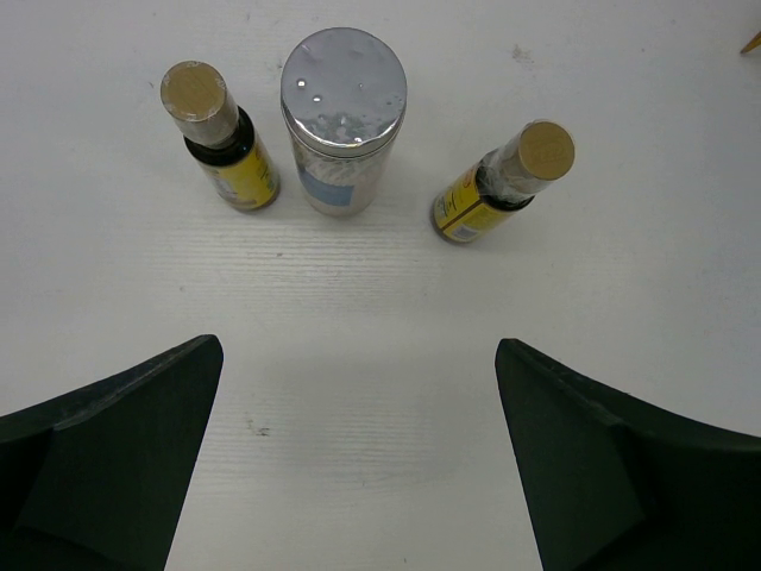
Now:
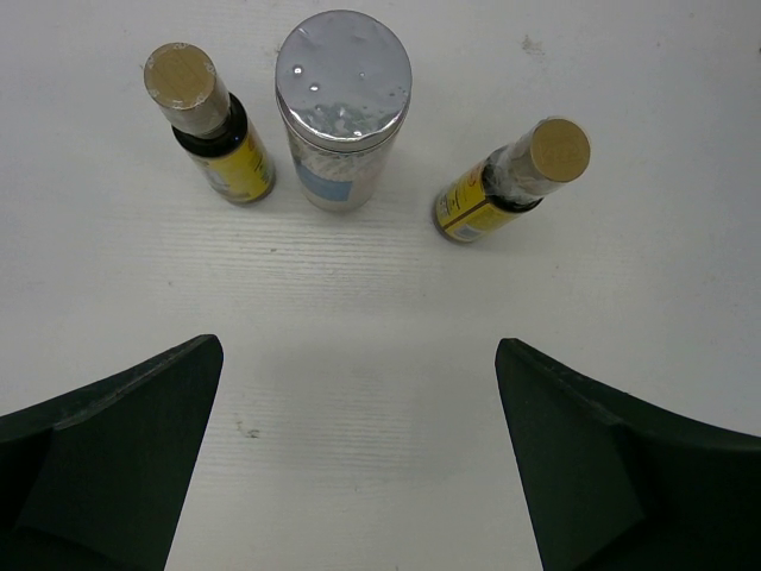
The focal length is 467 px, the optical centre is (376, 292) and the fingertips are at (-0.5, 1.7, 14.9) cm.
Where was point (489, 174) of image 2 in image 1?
[482, 175]
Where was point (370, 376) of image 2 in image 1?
[375, 374]
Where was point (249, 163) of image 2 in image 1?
[255, 171]
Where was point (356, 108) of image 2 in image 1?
[356, 116]
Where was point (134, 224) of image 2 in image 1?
[146, 232]
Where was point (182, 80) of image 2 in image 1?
[195, 95]
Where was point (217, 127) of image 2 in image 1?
[226, 138]
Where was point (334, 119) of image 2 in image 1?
[336, 127]
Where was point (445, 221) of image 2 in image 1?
[443, 223]
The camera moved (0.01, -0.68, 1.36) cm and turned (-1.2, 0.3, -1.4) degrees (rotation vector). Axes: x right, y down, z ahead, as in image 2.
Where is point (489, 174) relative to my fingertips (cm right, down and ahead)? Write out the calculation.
In image 1: (482, 175)
Lens distortion: small
Without the rotation = (482, 175) rotated by (1.2, -0.3, 1.4) degrees = (483, 167)
Shift in y = 167 - 174 = -7 px, too small to triangulate
Depth ~ 23.7 cm
Right of the camera = (x - centre x) * depth / focal length = (489 - 376) * 23.7 / 467 = 5.7 cm
Down from the camera = (y - centre y) * depth / focal length = (174 - 292) * 23.7 / 467 = -6.0 cm
From the fingertips = (right, down, depth) - fingertips = (5.7, -6.0, 23.7) - (-0.5, 1.7, 14.9) = (6.2, -7.7, 8.8) cm
Between the fingers? no
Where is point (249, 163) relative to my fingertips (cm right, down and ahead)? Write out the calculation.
In image 1: (255, 171)
Lens distortion: small
Without the rotation = (255, 171) rotated by (1.2, -0.3, 1.4) degrees = (255, 157)
Shift in x = 255 - 249 = 6 px, too small to triangulate
Depth ~ 25.6 cm
Right of the camera = (x - centre x) * depth / focal length = (249 - 376) * 25.6 / 467 = -7.0 cm
Down from the camera = (y - centre y) * depth / focal length = (163 - 292) * 25.6 / 467 = -7.1 cm
From the fingertips = (right, down, depth) - fingertips = (-7.0, -7.1, 25.6) - (-0.5, 1.7, 14.9) = (-6.5, -8.8, 10.7) cm
Between the fingers? no
